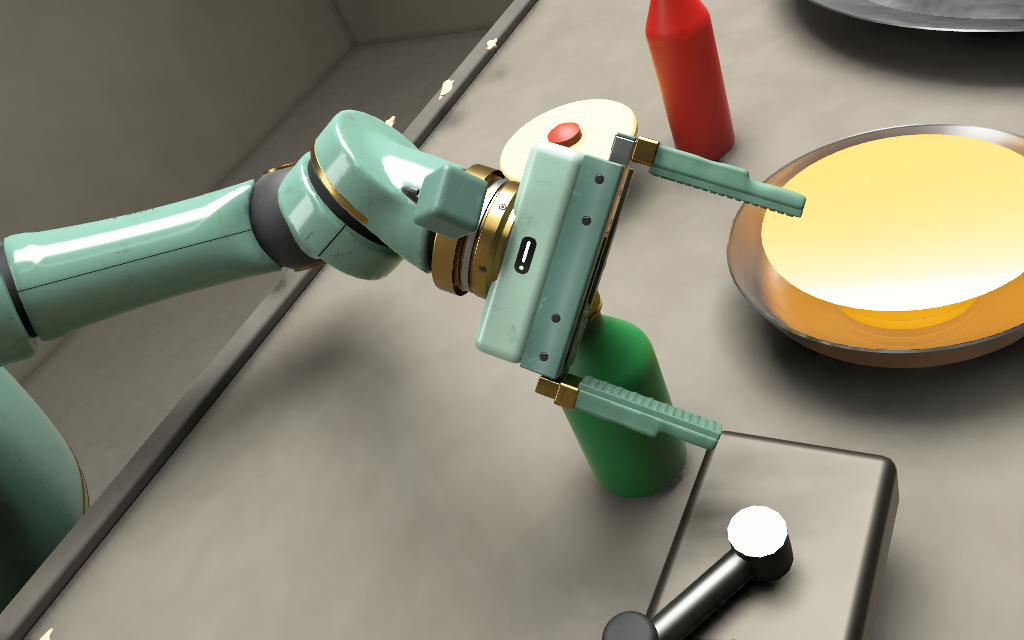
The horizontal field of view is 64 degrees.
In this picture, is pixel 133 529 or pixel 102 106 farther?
pixel 102 106

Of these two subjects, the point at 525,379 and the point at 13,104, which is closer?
the point at 525,379

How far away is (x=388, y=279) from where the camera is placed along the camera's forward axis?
2.719 ft

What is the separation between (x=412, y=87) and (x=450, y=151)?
2.33m

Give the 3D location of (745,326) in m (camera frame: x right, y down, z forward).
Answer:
(0.175, 0.005, 0.619)

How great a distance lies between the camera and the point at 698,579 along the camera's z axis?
1.308 feet

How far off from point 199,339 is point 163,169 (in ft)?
2.83

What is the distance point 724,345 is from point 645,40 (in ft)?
1.71

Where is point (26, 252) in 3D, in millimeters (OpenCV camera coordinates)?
(-372, -52, 634)

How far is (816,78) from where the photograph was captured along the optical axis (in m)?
0.81

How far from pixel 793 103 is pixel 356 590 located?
0.59m

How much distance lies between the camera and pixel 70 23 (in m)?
2.65

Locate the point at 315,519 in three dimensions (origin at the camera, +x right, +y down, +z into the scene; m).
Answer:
(-0.151, 0.153, 0.634)

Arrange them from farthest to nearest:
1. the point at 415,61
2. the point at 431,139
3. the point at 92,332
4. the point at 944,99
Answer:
the point at 415,61 → the point at 92,332 → the point at 431,139 → the point at 944,99

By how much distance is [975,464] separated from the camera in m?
0.48

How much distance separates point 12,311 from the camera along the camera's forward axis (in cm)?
62.0

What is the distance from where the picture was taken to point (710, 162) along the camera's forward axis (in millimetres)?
395

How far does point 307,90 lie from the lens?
11.474 feet

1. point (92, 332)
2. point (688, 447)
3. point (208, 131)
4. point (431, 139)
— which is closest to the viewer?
point (688, 447)

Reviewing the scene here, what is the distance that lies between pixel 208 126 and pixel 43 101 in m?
0.61

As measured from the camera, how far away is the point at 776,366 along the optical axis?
1.910 feet

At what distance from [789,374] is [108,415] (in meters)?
2.21

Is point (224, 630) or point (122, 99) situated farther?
point (122, 99)
